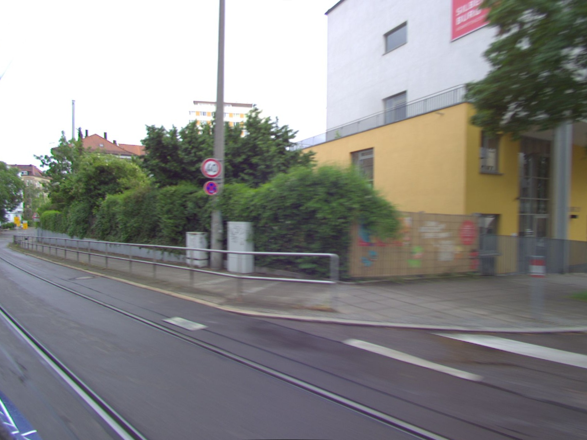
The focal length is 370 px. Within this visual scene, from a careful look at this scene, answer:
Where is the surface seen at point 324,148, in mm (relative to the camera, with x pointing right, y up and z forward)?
(1861, 4193, 22128)

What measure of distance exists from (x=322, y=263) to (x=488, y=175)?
31.3 feet

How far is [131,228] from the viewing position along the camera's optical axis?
16.8 m

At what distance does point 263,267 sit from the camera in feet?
33.3

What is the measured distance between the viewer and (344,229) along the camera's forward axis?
836 centimetres

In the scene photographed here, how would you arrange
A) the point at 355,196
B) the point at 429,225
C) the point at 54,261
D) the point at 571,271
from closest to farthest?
the point at 355,196 → the point at 429,225 → the point at 571,271 → the point at 54,261

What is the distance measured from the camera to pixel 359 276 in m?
8.46

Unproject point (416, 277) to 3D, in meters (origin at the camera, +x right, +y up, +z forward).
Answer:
(3.10, -1.42, 9.28)

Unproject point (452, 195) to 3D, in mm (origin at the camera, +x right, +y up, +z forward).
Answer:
(6289, 952, 14531)

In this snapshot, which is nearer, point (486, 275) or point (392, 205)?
point (392, 205)

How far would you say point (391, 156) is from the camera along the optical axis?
17.3 meters

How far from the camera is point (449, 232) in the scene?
1002cm

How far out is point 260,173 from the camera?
515 inches

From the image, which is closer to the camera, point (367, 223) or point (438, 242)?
point (367, 223)

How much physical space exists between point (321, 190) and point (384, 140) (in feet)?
33.7

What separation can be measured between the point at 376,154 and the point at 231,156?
317 inches

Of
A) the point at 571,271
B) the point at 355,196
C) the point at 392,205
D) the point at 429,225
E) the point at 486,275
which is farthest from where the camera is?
the point at 571,271

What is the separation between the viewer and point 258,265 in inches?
404

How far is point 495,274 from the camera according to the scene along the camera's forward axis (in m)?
11.1

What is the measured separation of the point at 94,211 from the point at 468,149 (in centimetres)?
1961

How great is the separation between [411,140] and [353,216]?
31.6ft

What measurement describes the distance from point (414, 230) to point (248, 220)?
451 centimetres

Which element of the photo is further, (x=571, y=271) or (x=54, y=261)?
(x=54, y=261)
